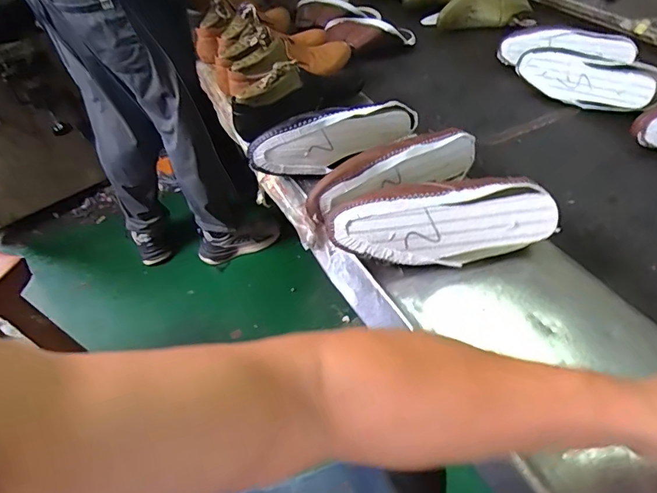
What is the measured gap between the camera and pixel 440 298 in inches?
21.11

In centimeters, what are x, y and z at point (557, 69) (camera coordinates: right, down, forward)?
(44.1, -34.2, 88.5)

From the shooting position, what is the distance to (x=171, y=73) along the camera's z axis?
3.462 ft

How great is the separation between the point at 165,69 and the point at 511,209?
85.8 centimetres

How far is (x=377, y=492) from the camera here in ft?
1.78

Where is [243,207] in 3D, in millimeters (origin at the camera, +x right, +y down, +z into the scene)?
(-273, -124, 1482)

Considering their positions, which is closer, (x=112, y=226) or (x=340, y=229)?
(x=340, y=229)

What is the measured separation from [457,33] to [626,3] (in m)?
0.46

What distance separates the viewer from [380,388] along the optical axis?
297 millimetres

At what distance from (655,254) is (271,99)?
60.7cm

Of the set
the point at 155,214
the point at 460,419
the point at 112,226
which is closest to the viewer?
the point at 460,419

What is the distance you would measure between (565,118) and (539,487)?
694 millimetres

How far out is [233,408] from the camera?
0.831ft

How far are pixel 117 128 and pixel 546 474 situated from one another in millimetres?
1403

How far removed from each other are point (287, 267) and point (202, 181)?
0.43 metres

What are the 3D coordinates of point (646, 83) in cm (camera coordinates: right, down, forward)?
(54.3, -27.9, 78.1)

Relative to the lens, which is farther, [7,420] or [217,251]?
[217,251]

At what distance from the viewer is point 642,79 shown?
787 mm

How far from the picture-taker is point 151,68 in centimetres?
106.0

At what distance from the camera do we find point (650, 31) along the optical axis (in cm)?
103.3

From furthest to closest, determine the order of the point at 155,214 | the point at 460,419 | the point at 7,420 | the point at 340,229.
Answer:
the point at 155,214
the point at 340,229
the point at 460,419
the point at 7,420

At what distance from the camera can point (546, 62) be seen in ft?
2.95

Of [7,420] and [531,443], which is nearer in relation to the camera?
[7,420]
